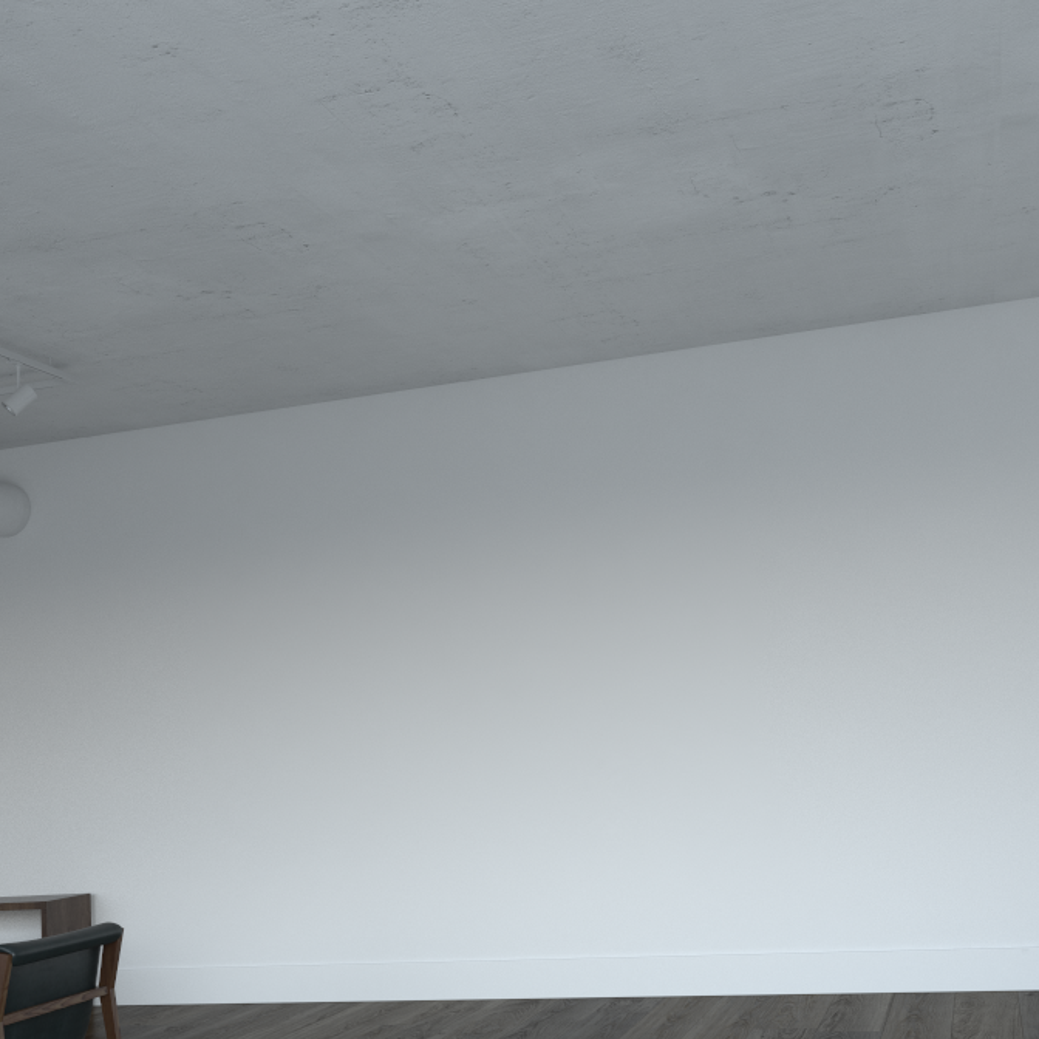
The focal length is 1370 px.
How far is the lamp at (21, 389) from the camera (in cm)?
622.5
